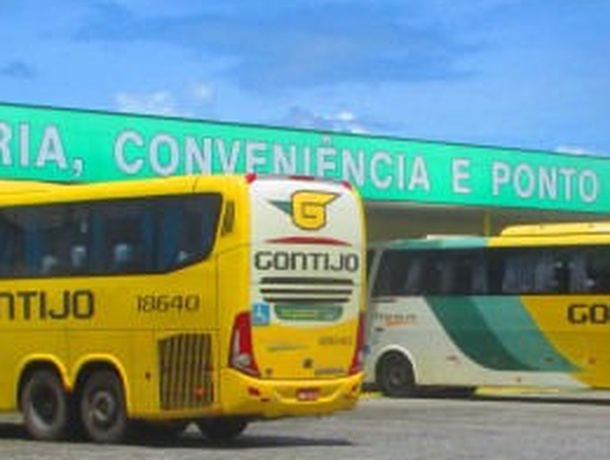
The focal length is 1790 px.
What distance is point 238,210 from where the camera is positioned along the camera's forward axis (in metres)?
19.9

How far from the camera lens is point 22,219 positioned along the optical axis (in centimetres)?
2219

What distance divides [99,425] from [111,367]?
2.38 feet

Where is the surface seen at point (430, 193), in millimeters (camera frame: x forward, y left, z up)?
(34055, -2394, 694)

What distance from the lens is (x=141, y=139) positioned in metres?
29.0

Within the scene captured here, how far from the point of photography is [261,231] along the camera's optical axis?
786 inches

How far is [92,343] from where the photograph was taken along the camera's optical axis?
21.2 meters

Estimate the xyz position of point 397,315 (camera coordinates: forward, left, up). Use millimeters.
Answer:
(33514, -1740, -1608)

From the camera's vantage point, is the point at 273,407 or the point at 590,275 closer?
the point at 273,407

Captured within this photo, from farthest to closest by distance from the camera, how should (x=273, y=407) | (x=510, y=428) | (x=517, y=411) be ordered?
1. (x=517, y=411)
2. (x=510, y=428)
3. (x=273, y=407)

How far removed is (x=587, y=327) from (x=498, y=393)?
564 centimetres

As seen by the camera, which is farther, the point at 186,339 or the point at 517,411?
the point at 517,411

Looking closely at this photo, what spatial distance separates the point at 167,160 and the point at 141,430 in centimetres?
731

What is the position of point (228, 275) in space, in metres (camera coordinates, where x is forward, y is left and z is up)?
(19.86, 0.84, -0.51)

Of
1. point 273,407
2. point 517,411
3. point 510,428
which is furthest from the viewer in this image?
point 517,411

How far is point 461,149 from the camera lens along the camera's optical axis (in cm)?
3433

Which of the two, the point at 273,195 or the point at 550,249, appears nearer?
the point at 273,195

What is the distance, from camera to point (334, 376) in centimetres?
2052

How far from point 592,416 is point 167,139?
325 inches

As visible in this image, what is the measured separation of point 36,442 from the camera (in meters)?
21.7

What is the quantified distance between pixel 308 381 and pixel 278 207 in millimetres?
2003

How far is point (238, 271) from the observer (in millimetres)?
19821

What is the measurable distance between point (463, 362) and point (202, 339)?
1325cm
